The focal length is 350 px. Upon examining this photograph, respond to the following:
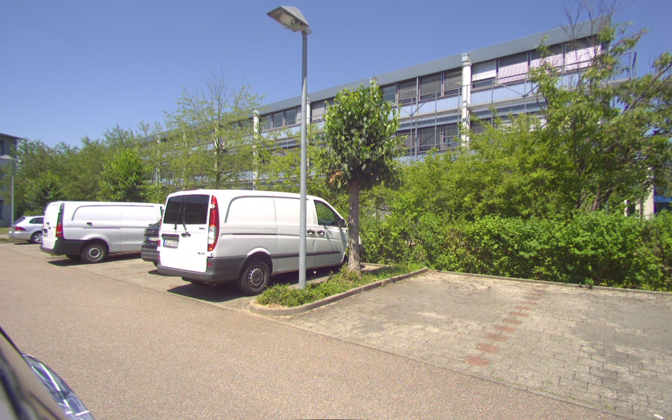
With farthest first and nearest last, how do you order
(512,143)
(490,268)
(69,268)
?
1. (69,268)
2. (512,143)
3. (490,268)

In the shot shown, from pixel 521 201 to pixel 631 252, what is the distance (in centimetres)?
230

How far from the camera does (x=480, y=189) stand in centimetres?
906

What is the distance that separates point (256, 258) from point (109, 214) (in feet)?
24.1

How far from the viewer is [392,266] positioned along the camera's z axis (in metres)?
9.28

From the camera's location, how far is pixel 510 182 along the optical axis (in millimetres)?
7798

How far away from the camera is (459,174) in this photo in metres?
9.56

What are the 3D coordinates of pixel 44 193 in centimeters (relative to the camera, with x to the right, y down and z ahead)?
(-1653, -85, 2014)

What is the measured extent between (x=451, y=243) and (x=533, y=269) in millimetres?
1833

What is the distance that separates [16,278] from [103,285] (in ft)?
9.27

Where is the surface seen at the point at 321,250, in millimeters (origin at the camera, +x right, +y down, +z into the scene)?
(-196, 887, 7735)

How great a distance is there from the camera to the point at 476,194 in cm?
896

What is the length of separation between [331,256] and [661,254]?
6227 mm

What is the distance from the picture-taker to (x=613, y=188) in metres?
8.75

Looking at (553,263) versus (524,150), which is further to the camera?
(524,150)

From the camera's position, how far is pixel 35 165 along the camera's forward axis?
104 feet

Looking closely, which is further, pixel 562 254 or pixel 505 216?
pixel 505 216

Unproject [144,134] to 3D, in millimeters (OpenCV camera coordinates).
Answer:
(-16225, -6296, 30334)

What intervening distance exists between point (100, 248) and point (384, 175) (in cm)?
915

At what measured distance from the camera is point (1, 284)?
762cm

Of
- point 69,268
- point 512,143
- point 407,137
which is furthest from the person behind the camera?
point 69,268

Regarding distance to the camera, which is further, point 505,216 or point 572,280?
point 505,216

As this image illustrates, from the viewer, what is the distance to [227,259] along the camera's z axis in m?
5.76
